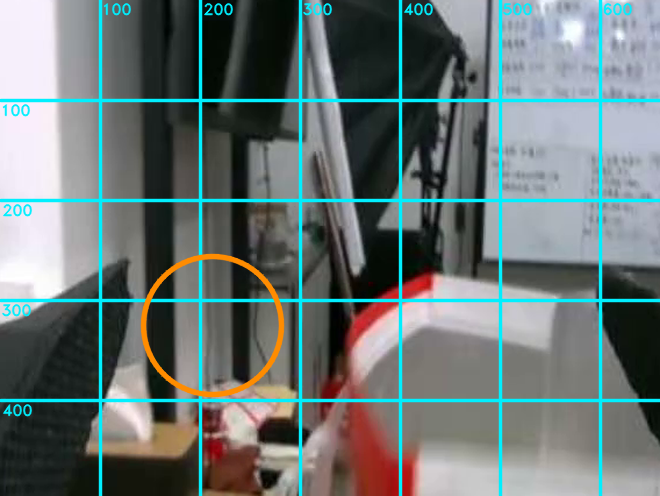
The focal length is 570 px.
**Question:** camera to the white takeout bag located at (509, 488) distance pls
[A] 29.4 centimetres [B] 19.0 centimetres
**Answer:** [B]

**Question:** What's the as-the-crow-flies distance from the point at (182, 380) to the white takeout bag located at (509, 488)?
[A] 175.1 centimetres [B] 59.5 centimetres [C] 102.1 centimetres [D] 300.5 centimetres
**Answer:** [C]

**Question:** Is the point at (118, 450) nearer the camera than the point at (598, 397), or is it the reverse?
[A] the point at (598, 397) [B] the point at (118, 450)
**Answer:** [A]

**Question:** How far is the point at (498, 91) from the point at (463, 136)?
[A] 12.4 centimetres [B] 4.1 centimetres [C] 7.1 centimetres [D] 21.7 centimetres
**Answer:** [D]

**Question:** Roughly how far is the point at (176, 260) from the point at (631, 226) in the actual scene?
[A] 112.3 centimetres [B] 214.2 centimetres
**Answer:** [B]

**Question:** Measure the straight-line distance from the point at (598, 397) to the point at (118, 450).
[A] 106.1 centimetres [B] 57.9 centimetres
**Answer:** [B]

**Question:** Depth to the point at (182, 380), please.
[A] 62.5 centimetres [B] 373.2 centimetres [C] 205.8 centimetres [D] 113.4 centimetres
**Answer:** [D]

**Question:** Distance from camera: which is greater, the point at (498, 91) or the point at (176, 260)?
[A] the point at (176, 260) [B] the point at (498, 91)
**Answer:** [B]

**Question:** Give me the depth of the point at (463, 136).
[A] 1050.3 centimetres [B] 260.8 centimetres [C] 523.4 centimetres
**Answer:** [B]

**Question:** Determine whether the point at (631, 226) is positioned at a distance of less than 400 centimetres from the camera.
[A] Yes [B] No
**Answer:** [A]

